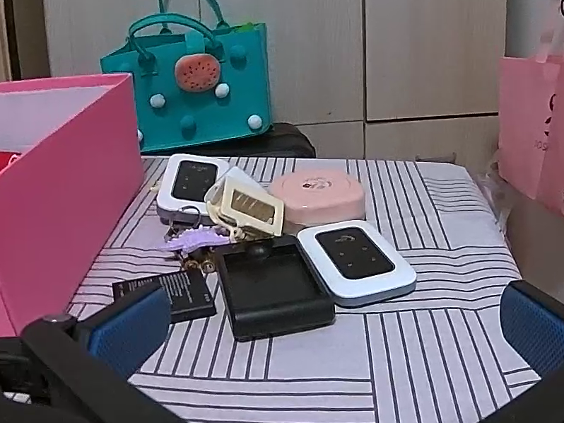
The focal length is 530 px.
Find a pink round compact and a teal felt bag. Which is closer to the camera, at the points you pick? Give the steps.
Pink round compact: at (314, 194), depth ≈ 42.7 cm
Teal felt bag: at (201, 83), depth ≈ 91.6 cm
Depths: 42.7 < 91.6
Closer: pink round compact
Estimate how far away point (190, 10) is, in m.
1.06
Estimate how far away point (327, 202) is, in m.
0.41
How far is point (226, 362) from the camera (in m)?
0.28
